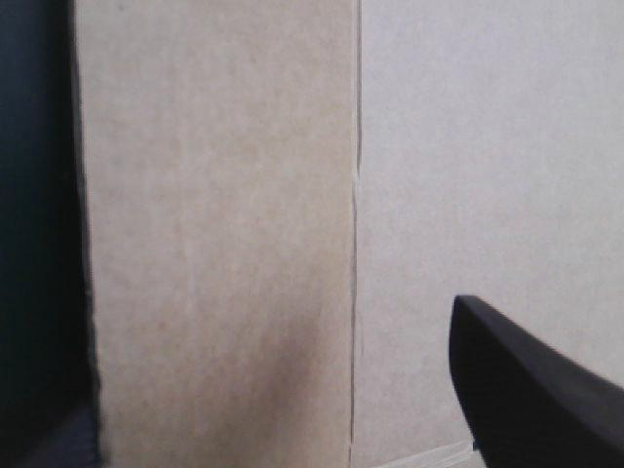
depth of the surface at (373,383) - 6.7 inches
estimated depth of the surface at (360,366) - 6.6 inches
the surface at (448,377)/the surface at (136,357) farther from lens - the surface at (448,377)
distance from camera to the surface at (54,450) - 2.6 inches
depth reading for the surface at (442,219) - 7.0 inches
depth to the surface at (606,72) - 8.5 inches
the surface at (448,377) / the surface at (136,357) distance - 5.2 inches
